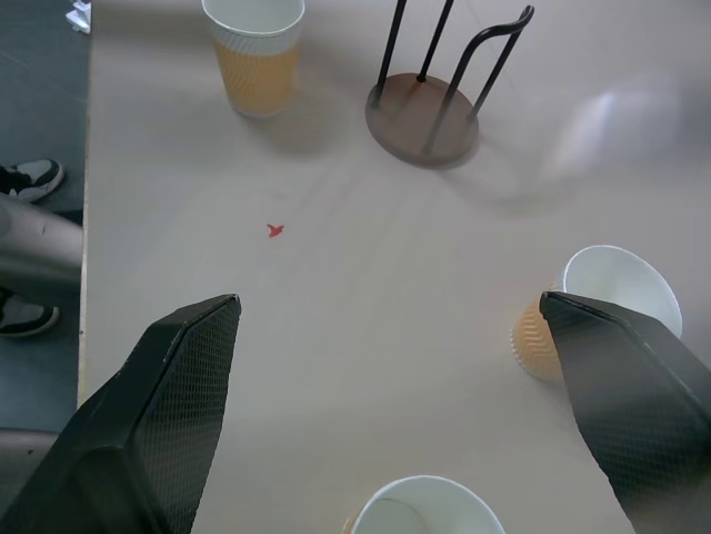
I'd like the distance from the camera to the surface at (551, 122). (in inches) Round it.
17 in
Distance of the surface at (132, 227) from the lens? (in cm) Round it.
31 cm
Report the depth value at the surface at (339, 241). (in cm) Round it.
33 cm
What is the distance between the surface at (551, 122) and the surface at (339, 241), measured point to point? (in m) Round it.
0.26 m
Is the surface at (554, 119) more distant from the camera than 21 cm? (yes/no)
Yes
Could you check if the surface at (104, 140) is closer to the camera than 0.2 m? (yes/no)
No
